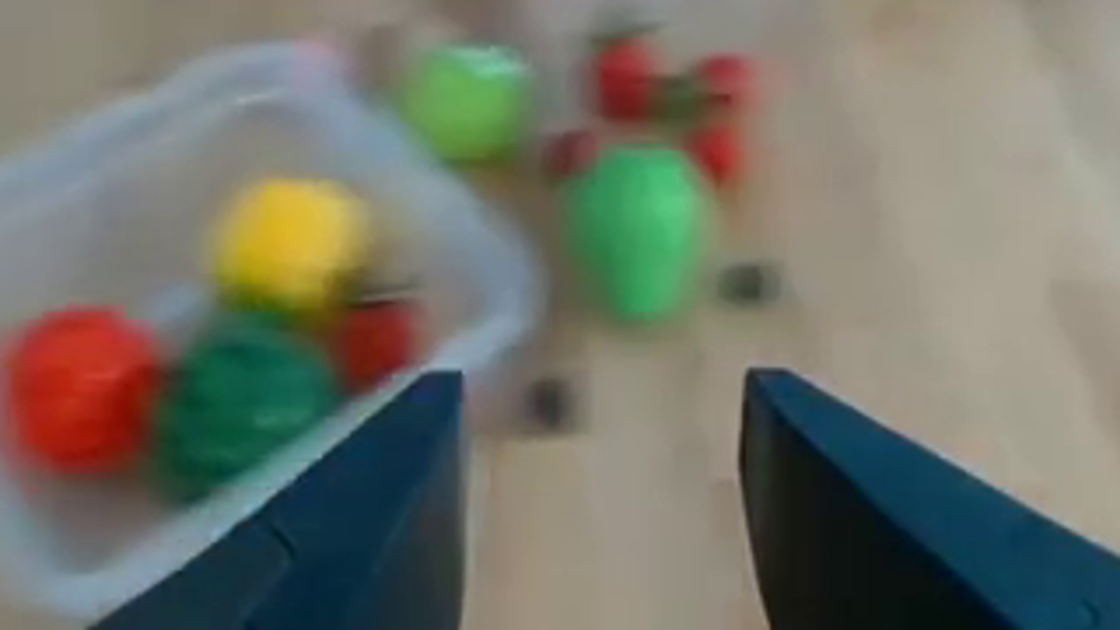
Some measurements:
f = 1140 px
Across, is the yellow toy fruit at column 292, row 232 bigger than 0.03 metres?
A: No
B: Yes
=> B
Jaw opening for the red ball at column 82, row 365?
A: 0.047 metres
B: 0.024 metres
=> A
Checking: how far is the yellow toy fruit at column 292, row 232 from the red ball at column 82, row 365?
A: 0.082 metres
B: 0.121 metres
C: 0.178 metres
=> A
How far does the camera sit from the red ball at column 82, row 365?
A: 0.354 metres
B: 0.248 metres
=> A
